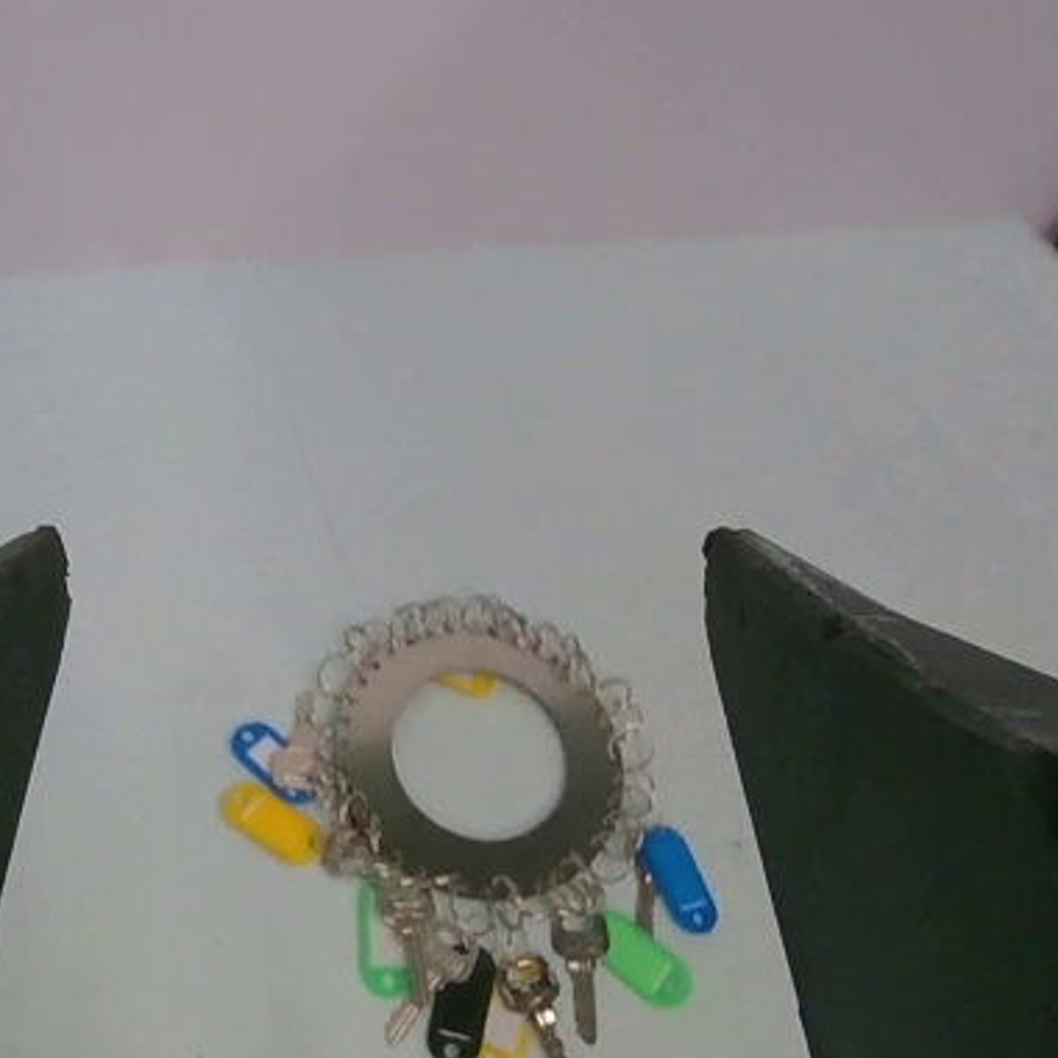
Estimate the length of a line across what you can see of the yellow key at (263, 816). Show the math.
Real size ≈ 5.0 cm
Edges: (227, 791), (318, 856)
Size in the image = √((318 - 227)² + (856 - 791)²) = 112 px
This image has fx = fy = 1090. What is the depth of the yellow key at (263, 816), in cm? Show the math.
Distance from the camera = focal length · real size / size in the image = 1090 · 5.0 / 112 = 48.7 cm
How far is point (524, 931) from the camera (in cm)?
46.8
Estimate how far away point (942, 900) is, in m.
0.086
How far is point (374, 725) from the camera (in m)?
0.525
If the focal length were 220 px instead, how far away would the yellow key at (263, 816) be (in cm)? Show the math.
Distance from the camera = focal length · real size / size in the image = 220 · 5.0 / 112 = 9.8 cm
